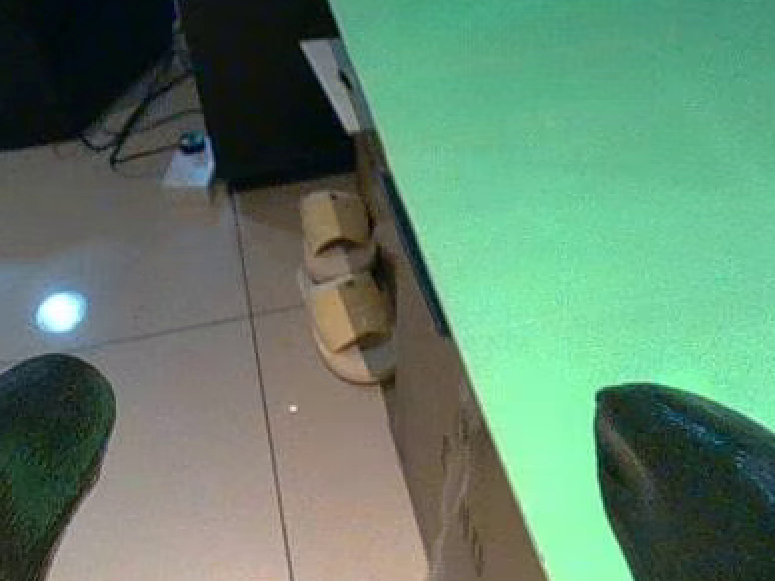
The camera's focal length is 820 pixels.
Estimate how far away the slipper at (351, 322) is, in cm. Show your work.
Actual size ≈ 14.0 cm
Edge pixels: (339, 276), (368, 384)
Size in the image = √((368 - 339)² + (384 - 276)²) = 112 px
Distance = focal length · actual size / size in the image = 820 · 14.0 / 112 = 102.5 cm
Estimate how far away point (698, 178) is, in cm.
36.4
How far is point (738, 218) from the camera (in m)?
0.344
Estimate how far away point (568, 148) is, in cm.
38.6
